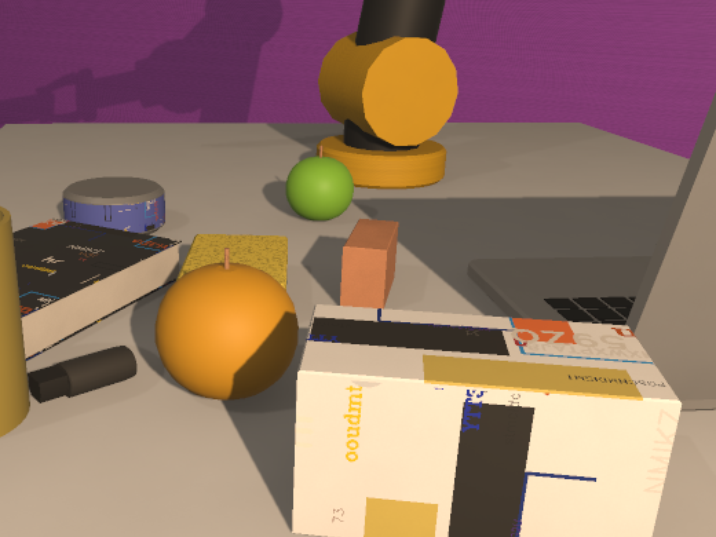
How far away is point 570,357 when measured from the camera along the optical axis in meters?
0.305

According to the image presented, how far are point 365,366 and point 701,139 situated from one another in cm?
16.4

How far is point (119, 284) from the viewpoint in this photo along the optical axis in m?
0.495

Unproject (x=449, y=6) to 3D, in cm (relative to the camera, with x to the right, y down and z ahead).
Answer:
(29.1, -85.1, 266.4)

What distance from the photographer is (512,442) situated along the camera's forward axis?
0.934 ft

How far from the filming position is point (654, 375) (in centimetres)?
29.5

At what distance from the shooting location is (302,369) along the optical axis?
0.921 feet

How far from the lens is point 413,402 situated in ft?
0.923

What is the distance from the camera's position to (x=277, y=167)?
3.039 ft

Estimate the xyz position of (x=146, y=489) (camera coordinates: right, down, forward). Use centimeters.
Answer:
(-8.8, 9.2, 32.2)

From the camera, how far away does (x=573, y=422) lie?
28.1 centimetres

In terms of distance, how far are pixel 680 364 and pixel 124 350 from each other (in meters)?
0.275

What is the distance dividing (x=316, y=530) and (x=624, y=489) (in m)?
0.112

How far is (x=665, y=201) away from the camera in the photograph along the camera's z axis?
2.779ft

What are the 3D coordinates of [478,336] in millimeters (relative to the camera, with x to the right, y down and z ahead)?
(46, 27, 318)
